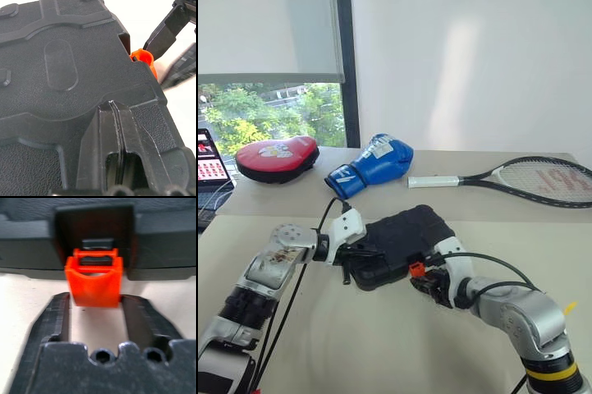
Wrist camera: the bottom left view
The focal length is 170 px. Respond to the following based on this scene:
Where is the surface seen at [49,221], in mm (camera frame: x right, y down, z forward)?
(-20, -31, 70)

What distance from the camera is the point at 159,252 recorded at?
7.9 centimetres

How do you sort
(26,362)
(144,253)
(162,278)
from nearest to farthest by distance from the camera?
(26,362), (144,253), (162,278)

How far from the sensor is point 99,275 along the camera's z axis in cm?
9.1

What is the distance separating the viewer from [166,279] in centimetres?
11.0

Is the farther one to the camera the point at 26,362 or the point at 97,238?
the point at 97,238

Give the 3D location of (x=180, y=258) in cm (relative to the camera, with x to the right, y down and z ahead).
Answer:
(3.9, -1.8, 8.3)

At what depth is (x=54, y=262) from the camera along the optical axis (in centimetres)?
9.1

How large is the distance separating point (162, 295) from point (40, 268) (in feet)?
0.272

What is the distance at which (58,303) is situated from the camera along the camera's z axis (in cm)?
8.2

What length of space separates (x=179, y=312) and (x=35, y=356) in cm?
9.8

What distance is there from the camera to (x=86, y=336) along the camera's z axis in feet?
0.400

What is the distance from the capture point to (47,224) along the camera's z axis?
7.0 cm

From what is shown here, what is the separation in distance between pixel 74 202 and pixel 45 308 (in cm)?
4.7

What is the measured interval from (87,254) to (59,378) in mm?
59

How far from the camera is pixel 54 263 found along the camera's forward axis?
9.2cm

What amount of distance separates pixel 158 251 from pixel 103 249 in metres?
0.025

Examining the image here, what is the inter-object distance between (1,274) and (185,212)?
0.135 m

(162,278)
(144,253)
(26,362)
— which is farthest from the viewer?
(162,278)

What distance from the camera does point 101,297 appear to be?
0.099 meters

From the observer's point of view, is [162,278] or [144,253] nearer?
[144,253]

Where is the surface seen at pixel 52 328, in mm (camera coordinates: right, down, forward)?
(-17, 12, 64)
